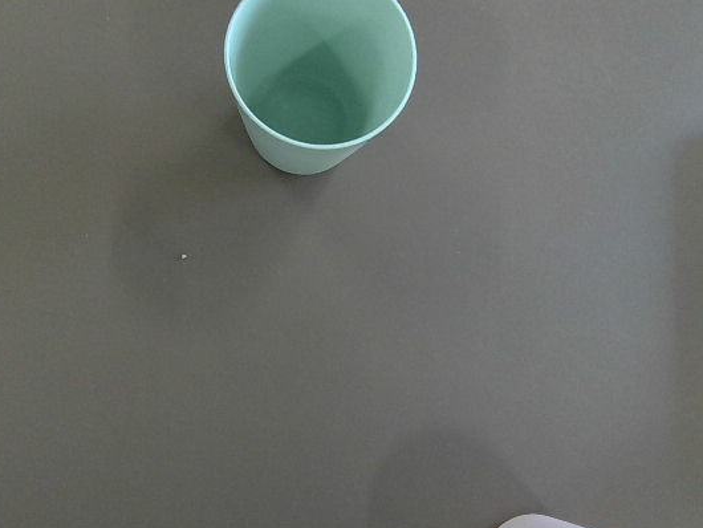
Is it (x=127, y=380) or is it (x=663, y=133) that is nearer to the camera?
(x=127, y=380)

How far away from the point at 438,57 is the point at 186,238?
6.61 inches

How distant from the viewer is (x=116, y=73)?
308 mm

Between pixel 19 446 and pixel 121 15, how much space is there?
219 mm

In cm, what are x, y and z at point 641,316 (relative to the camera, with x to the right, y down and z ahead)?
(15.9, 2.9, 34.6)

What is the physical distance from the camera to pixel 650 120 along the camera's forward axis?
360 mm

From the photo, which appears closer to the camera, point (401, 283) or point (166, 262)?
point (166, 262)

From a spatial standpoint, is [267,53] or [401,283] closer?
[267,53]

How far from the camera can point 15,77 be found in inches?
11.77

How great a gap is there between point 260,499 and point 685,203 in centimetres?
28.3

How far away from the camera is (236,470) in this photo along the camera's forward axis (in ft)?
0.98

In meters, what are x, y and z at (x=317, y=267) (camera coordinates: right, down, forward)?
(-0.017, 0.002, 0.317)

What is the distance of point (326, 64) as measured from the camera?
310mm

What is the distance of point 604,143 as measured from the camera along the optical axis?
1.160ft

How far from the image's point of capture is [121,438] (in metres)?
0.29

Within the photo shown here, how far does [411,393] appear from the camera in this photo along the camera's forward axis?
1.045 ft

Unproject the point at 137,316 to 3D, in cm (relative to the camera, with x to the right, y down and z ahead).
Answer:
(-10.5, 2.6, 29.8)

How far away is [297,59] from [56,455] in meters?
0.23

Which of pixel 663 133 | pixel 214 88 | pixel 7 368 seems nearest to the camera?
pixel 7 368

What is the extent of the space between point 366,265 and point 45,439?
17.7cm

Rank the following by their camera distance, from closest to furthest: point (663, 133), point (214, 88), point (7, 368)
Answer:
point (7, 368), point (214, 88), point (663, 133)

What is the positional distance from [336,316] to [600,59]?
21.2 centimetres

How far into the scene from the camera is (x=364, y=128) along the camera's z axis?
0.30 m
